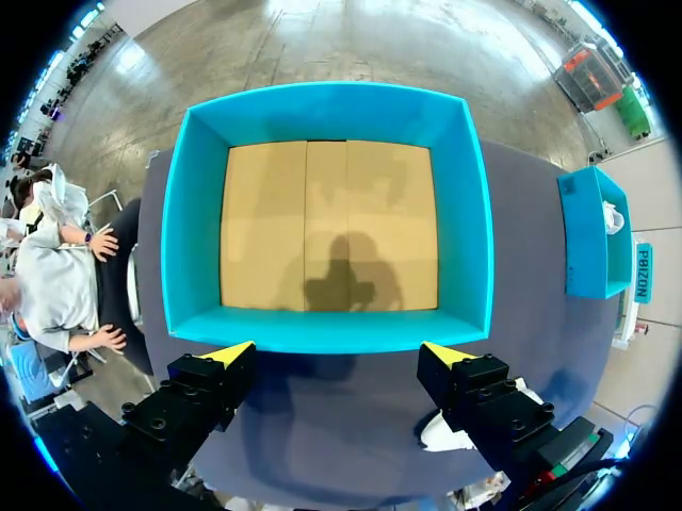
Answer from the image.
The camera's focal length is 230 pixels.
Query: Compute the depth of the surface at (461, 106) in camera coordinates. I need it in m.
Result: Roughly 0.205 m from the viewpoint.
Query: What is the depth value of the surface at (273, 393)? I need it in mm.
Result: 343 mm or so.
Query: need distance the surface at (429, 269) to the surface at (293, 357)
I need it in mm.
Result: That's roughly 264 mm.
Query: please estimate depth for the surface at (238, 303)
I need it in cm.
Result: Roughly 33.8 cm from the viewpoint.
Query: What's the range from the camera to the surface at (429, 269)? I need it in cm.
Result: I'd say 34.1 cm.
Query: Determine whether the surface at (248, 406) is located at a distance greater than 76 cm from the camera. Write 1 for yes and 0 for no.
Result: 0
